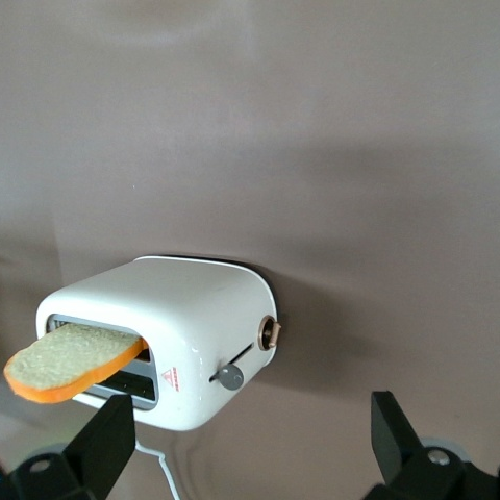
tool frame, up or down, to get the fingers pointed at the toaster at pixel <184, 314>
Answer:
down
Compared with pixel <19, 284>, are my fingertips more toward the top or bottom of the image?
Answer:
bottom
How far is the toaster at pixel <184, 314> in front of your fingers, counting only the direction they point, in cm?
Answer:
20.7 cm
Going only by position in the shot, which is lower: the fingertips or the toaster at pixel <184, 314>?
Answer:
the fingertips
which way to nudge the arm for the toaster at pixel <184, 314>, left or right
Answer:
left
